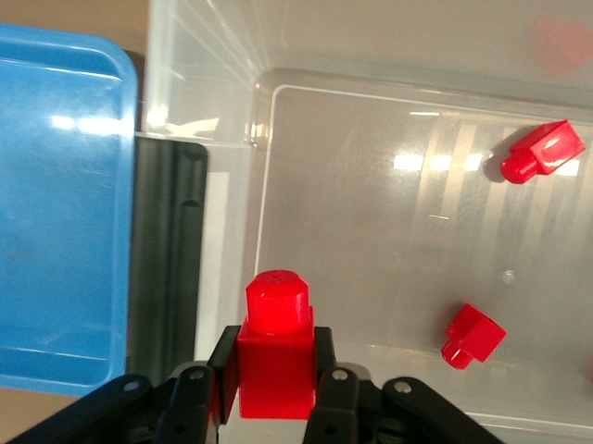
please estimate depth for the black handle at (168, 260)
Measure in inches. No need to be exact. 7in
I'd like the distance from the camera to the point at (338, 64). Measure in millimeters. 309mm
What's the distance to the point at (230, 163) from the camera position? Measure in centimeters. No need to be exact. 27cm
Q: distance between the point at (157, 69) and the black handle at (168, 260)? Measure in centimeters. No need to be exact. 9cm
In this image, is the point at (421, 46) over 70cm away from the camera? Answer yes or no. no
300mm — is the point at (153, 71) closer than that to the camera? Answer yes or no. yes
